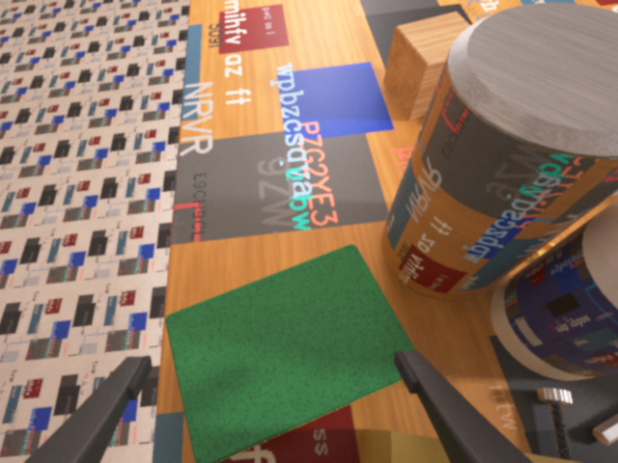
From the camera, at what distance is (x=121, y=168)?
122.6 cm

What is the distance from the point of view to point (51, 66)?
1.541m

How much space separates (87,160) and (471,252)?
1464 mm

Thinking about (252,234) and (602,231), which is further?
(252,234)

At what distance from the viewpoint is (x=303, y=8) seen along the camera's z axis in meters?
0.343

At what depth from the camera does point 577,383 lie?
176mm

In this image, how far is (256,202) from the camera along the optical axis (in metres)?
0.228

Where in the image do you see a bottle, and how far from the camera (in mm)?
(604,292), 123 mm

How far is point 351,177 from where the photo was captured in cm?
23.8

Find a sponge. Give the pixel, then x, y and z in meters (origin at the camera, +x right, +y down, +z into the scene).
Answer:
(283, 352), at (-0.012, 0.055, 0.156)

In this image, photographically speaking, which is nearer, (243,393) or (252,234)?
(243,393)

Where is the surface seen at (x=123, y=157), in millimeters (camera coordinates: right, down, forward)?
(-715, -284, 1252)

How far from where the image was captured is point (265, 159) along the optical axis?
24.6 cm

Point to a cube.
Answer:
(420, 60)

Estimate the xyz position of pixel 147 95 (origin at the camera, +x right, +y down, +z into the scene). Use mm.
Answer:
(-705, -594, 1427)

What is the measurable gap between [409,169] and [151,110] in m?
1.498

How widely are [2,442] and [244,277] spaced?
3.500 feet

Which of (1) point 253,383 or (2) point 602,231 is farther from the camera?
(1) point 253,383

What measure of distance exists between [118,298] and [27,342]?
27.1cm

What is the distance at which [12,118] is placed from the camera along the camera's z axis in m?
1.368

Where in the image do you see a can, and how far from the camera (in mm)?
[529,140], 94 mm

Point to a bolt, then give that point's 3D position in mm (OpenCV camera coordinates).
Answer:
[557, 416], at (109, 82, 162)
